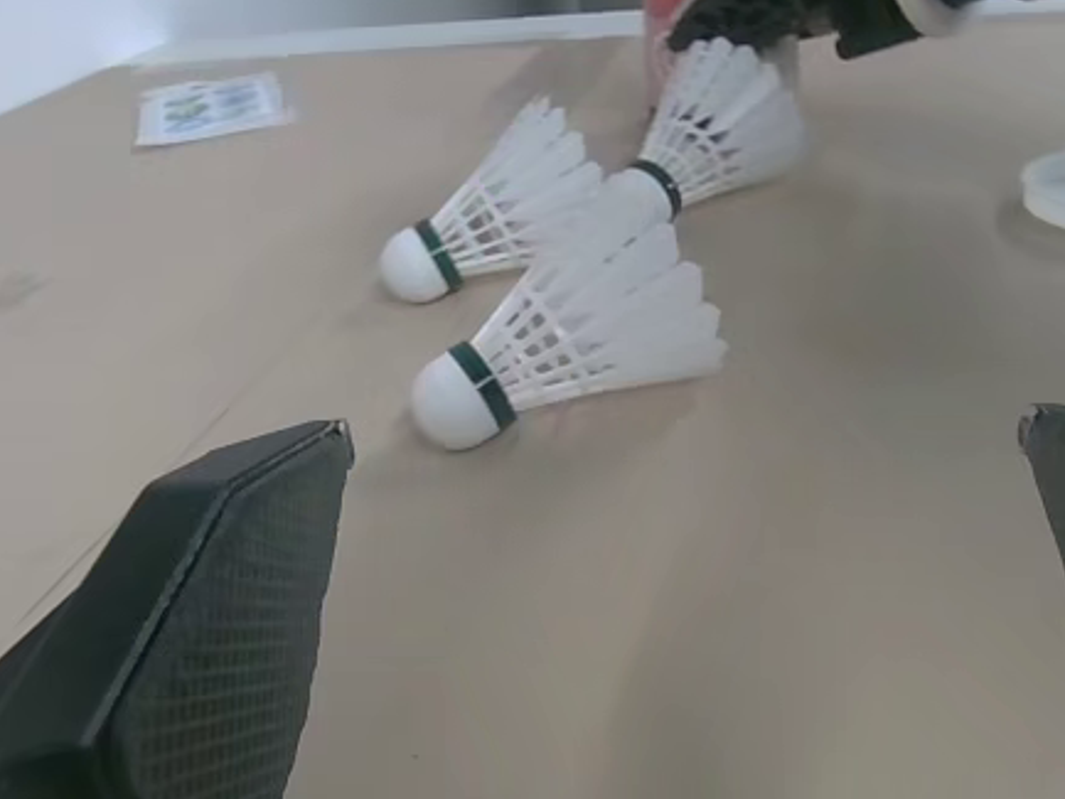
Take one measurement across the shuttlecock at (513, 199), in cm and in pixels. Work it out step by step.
Physical size ≈ 8.2 cm
Endpoints: (409, 302), (578, 136)
Size in pixels = sqrt((578 - 409)^2 + (302 - 136)^2) = 237 px
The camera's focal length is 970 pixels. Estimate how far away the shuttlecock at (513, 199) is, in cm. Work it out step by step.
Distance = focal length * physical size / size in pixels = 970 * 8.2 / 237 = 33.6 cm
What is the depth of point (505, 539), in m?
0.23
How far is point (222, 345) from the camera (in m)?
0.32
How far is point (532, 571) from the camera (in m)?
0.21
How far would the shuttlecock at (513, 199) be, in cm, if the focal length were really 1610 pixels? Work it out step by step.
Distance = focal length * physical size / size in pixels = 1610 * 8.2 / 237 = 55.7 cm
